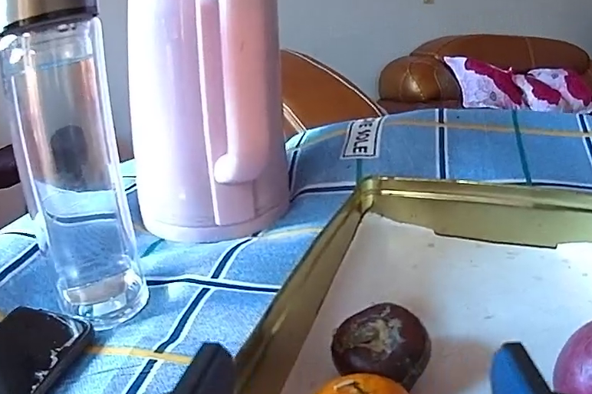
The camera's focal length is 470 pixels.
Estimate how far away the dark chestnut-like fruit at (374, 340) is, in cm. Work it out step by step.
Real size ≈ 4.4 cm
Endpoints: (334, 330), (430, 354)
Size in pixels = √((430 - 334)² + (354 - 330)²) = 99 px
Distance = focal length × real size / size in pixels = 470 × 4.4 / 99 = 20.9 cm
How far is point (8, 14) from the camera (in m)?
0.176
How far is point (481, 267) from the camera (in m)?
0.299
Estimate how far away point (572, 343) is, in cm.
17.1
